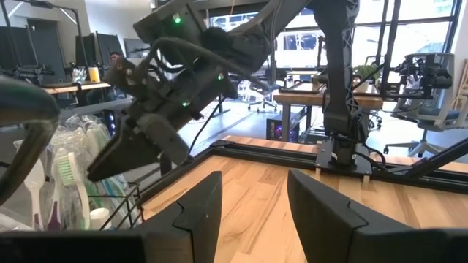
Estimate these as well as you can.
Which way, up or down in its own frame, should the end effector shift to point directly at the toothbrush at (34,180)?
Down

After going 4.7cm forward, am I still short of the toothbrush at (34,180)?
Yes

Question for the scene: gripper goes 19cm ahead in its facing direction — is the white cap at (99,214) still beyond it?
No

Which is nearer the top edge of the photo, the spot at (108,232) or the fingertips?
The fingertips

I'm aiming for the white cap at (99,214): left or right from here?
left

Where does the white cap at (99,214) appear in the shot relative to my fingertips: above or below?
Below

